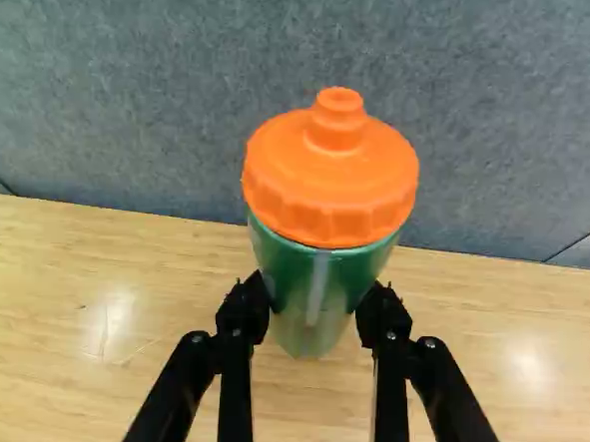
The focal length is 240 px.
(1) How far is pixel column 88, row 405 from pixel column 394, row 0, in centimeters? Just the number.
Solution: 38.5
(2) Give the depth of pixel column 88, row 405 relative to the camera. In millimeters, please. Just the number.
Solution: 199
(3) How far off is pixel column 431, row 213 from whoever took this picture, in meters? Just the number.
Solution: 0.291
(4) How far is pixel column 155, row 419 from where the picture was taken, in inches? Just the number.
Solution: 3.3
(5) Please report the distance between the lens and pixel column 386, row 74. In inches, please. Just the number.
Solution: 7.3
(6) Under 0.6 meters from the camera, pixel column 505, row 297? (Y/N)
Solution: Y
